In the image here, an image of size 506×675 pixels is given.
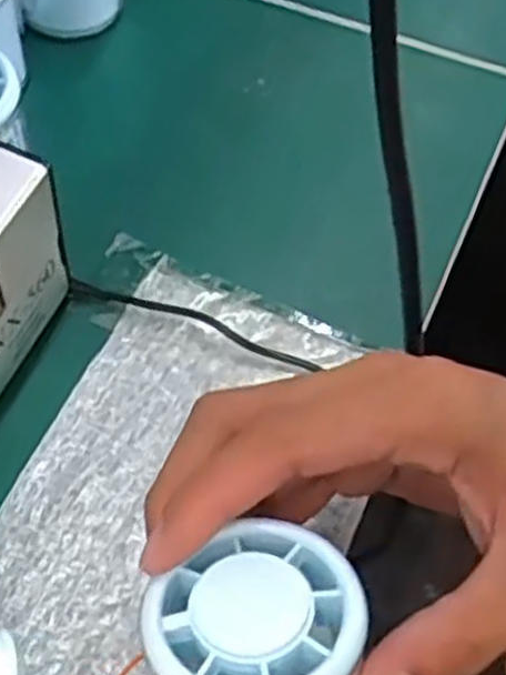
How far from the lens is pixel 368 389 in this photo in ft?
0.811

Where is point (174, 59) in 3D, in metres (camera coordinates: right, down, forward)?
(-0.040, -0.139, 0.460)

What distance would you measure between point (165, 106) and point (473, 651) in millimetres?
311

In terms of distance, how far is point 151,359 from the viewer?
35.8cm

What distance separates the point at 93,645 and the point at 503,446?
6.03 inches

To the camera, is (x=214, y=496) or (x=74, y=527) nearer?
(x=214, y=496)

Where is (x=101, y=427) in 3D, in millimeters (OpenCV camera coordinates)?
(-59, 35, 340)

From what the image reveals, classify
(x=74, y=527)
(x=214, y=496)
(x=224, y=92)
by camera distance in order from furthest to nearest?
1. (x=224, y=92)
2. (x=74, y=527)
3. (x=214, y=496)

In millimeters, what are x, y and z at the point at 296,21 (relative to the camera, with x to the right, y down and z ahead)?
(21, -155, 460)

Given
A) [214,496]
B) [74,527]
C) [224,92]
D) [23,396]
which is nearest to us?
[214,496]

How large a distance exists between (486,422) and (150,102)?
277mm

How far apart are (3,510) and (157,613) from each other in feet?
0.378

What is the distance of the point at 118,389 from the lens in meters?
0.350

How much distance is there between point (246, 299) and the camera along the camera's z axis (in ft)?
1.233

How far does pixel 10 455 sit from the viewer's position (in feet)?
1.114

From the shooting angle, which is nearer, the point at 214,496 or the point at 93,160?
the point at 214,496

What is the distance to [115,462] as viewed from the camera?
13.13 inches

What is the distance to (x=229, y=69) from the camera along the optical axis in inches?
17.58

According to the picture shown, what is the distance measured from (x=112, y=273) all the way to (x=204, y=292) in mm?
40

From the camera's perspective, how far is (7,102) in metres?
0.355

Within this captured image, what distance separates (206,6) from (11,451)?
0.856 feet

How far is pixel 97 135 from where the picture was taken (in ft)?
1.470

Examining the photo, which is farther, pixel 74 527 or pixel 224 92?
pixel 224 92
